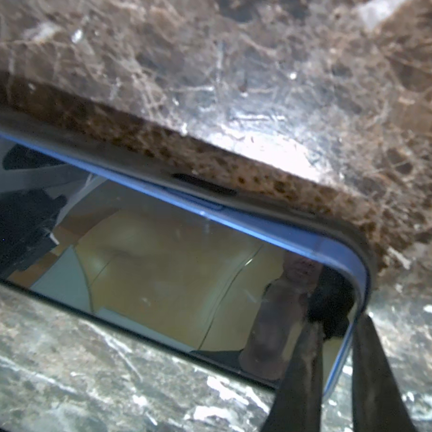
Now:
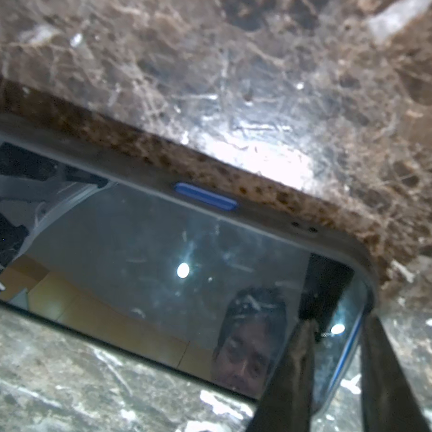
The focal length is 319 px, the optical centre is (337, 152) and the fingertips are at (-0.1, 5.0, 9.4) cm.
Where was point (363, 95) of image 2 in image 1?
[355, 83]
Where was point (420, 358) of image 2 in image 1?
[419, 344]
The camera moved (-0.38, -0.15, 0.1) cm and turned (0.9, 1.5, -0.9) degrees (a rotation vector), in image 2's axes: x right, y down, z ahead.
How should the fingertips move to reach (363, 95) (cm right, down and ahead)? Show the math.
Same point in image 1: (355, 83)
Lens distortion: small
Corrected for the turn = (355, 83) rotated by (-0.9, -1.5, 0.9) degrees = (348, 89)
Disparity in x = 348 - 363 = -15 px
Pixels from centre = 348 - 337 = 11 px
Depth = (focal length * move right - pixels from centre * move ahead) / disparity = (319 * (-0.38) - 11 * 0.1) / (-15) = (-121.22 - 1.1) / (-15) = -122.32 / (-15) = 8.2 cm
Right of the camera = (x - centre x) * depth / focal length = (363 - 337) * 8.2 / 319 = 0.7 cm
Down from the camera = (y - centre y) * depth / focal length = (95 - 152) * 8.2 / 319 = -1.5 cm
Offset = (right, down, depth) - fingertips = (0.7, -1.5, 8.2) - (-0.1, 5.0, 9.4) = (0.8, -6.5, -1.2) cm
Between the fingers? no
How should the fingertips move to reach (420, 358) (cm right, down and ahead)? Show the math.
Same point in image 1: (419, 344)
Lens distortion: small
Corrected for the turn = (419, 344) rotated by (-0.9, -1.5, 0.9) degrees = (408, 351)
Disparity in x = 408 - 420 = -12 px
Pixels from centre = 408 - 337 = 71 px
Depth = (focal length * move right - pixels from centre * move ahead) / disparity = (319 * (-0.38) - 71 * 0.1) / (-12) = (-121.22 - 7.1) / (-12) = -128.32 / (-12) = 10.7 cm
Right of the camera ~ 2.8 cm
Down from the camera ~ 6.5 cm
Offset = (right, down, depth) - fingertips = (2.8, 6.5, 10.7) - (-0.1, 5.0, 9.4) = (2.9, 1.5, 1.3) cm
Between the fingers? no
